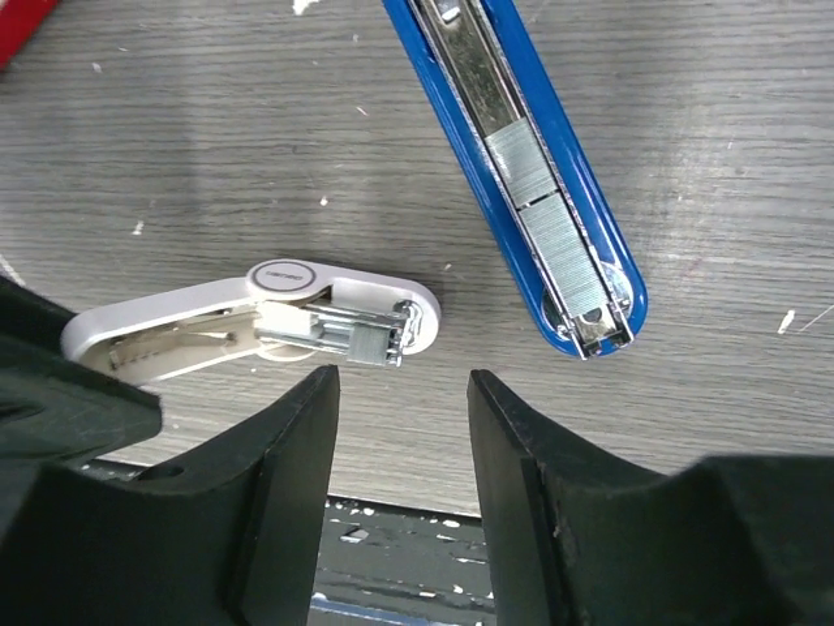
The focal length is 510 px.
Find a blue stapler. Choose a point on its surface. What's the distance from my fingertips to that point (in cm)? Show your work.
Where the fingertips would meet: at (402, 380), depth ≈ 14.9 cm
Blue stapler: at (471, 51), depth ≈ 13.1 cm
Ahead = object depth - fingertip depth = 13.1 - 14.9 = -1.8 cm
Right of the fingertips ≈ 1.8 cm
Down from the fingertips ≈ -8.7 cm
Distance = √(ahead² + right² + down²) = √((-1.8)² + 1.8² + (-8.7)²) = 9.1 cm
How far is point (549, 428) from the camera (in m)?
0.097
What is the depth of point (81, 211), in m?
0.203
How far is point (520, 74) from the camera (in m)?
0.144
